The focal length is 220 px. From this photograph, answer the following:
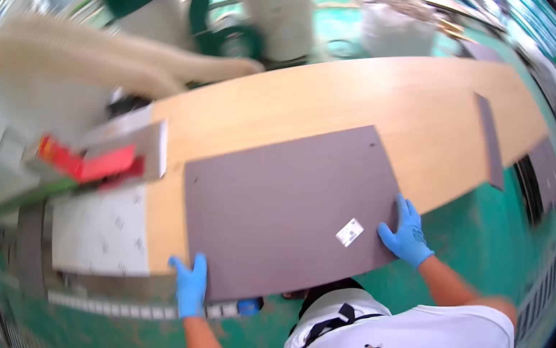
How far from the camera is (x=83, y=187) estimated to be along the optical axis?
56.4cm

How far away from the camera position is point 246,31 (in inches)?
58.76

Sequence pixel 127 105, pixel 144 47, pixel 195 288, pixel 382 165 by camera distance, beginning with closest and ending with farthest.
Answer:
pixel 195 288 < pixel 382 165 < pixel 144 47 < pixel 127 105

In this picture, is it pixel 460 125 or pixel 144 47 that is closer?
pixel 460 125

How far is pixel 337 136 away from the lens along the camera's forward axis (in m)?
0.59

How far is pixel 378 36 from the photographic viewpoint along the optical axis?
1.80 metres

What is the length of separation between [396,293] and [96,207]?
5.527 ft

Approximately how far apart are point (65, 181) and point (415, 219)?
114.1cm

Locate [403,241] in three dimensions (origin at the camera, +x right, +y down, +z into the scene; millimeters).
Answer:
(275, 151, 414)

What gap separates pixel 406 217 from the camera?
1.477 feet

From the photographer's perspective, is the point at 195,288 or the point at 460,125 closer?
the point at 195,288

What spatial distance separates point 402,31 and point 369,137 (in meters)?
1.92

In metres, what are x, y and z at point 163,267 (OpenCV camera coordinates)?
(-0.297, 0.254, 0.495)

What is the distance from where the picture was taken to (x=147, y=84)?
755 mm

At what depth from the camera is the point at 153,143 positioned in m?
0.63

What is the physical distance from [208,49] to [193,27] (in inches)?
8.43

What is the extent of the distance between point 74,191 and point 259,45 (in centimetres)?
169.0

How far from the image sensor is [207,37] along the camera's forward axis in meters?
1.39

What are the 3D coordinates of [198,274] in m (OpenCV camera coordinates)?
(-0.173, 0.226, 0.435)

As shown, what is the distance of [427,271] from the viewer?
1.150ft

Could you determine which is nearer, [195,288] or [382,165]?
[195,288]

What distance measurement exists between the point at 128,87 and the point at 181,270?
2.471 feet

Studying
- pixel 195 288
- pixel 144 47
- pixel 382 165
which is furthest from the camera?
pixel 144 47
